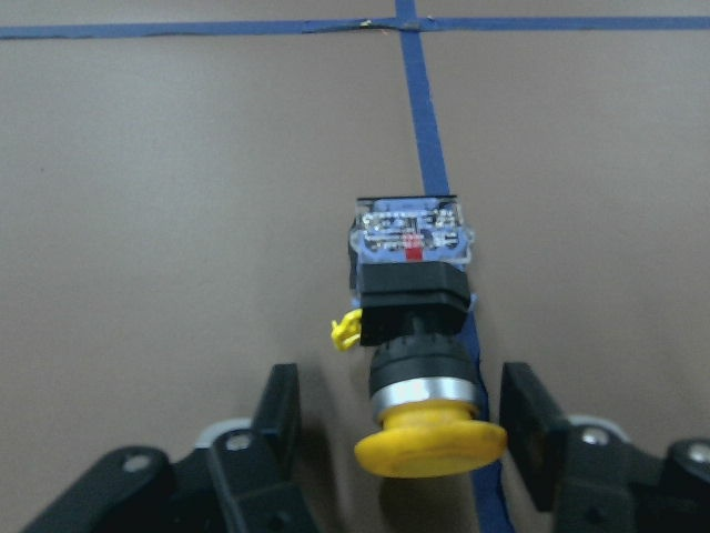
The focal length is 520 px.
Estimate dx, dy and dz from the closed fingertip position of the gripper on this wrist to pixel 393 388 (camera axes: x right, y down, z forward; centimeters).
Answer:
(-0.4, -0.7, -2.7)

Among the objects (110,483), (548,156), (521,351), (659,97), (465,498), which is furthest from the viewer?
(659,97)

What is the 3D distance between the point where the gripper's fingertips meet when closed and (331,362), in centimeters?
2.4

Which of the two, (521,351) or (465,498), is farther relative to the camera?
(521,351)

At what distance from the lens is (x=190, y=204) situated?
0.627ft

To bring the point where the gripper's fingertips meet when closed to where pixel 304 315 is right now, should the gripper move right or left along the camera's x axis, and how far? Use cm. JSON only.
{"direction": "left", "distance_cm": 3.1}

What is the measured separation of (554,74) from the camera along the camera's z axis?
234 mm

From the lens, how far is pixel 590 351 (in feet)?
0.55

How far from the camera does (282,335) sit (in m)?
0.17

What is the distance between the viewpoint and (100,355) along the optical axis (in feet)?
0.53

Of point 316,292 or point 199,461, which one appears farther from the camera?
point 316,292

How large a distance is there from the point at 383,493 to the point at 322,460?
0.02m

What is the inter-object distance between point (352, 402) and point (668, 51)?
0.22 metres

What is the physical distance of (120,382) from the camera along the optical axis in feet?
0.52

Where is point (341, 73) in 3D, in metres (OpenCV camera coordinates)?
(-0.010, -0.084, 0.229)

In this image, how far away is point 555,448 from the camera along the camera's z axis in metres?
0.12

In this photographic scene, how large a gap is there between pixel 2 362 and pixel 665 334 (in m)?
0.21

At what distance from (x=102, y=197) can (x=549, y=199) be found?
0.551 ft

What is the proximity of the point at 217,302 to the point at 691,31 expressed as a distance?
0.850ft

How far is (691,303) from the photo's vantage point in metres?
0.18

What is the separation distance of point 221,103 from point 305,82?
0.122ft

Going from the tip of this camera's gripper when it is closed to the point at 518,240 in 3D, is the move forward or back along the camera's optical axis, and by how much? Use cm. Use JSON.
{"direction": "forward", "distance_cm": 3.0}

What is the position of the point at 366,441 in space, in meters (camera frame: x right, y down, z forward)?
(0.001, 0.043, 0.126)

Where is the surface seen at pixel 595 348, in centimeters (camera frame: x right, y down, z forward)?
(7.6, 2.7, 17.0)

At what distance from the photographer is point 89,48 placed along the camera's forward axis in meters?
0.23

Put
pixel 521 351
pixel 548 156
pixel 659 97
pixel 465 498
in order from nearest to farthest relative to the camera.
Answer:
pixel 465 498, pixel 521 351, pixel 548 156, pixel 659 97

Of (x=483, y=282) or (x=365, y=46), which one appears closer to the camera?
(x=483, y=282)
